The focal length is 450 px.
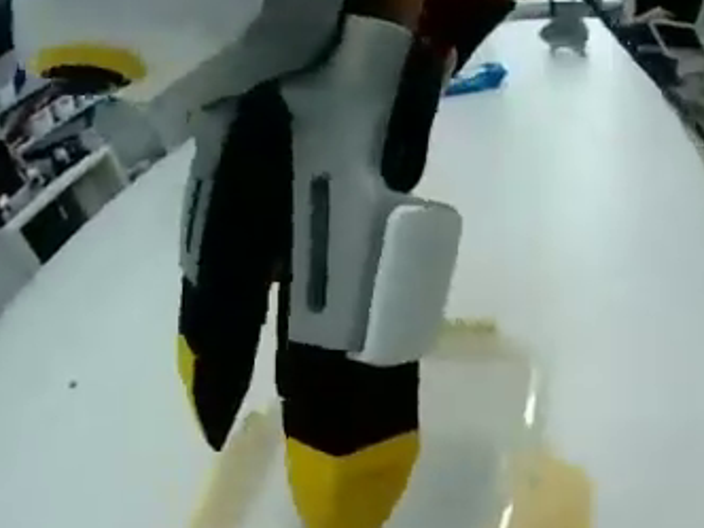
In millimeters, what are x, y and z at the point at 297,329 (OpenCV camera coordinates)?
(-11, 13, 91)

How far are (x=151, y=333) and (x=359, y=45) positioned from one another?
401 millimetres

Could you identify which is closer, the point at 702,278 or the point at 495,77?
the point at 702,278

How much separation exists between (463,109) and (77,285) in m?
0.658

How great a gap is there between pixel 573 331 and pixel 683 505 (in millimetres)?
126

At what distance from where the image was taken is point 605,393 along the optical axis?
8.02 inches

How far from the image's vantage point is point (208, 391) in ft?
0.504

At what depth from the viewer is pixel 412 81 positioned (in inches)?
3.32

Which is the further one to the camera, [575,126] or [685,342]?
[575,126]

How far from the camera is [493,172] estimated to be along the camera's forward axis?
17.49 inches

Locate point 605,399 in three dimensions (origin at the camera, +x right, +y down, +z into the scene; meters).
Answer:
(0.132, 0.068, 0.200)

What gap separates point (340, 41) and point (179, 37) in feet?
0.103

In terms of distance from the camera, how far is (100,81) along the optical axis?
84 mm

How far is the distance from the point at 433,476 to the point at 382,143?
177 mm

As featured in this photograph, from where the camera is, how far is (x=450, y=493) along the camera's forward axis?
0.626 ft

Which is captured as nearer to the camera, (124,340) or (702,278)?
(702,278)

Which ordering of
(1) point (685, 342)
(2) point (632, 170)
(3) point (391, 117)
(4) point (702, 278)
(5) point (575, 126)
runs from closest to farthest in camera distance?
(3) point (391, 117) < (1) point (685, 342) < (4) point (702, 278) < (2) point (632, 170) < (5) point (575, 126)

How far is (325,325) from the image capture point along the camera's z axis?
86 millimetres

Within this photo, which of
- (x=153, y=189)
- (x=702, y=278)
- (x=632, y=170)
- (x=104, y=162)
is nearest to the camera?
(x=702, y=278)

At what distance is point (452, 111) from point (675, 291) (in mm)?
489

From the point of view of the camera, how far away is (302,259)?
92 millimetres

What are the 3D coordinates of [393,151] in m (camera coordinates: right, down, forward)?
(0.007, -0.022, 0.087)

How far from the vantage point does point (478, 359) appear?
254 mm
